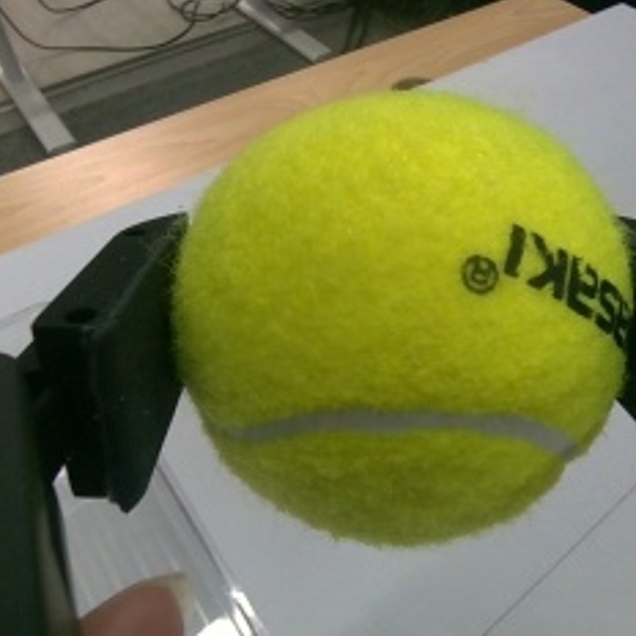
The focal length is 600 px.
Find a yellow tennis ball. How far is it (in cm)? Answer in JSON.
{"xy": [404, 300], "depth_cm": 7.6}
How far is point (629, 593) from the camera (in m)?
0.232
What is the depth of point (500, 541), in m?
0.242
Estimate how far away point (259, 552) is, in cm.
23.3
